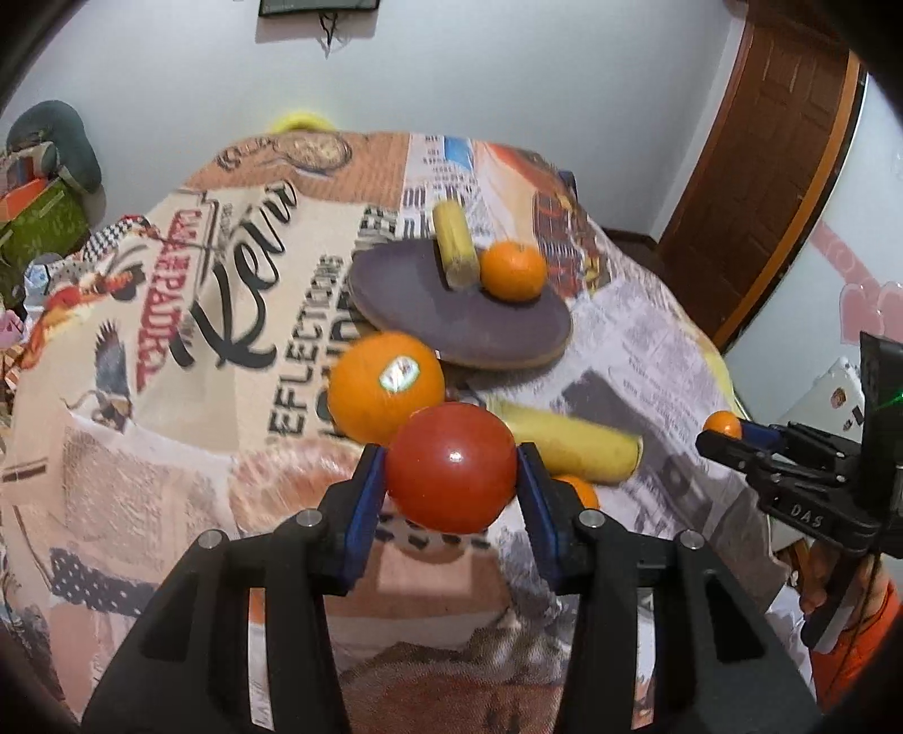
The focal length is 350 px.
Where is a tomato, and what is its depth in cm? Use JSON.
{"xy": [452, 457], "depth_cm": 10.1}
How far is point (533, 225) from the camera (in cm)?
42.6
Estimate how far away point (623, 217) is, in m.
1.795
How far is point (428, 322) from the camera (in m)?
0.269
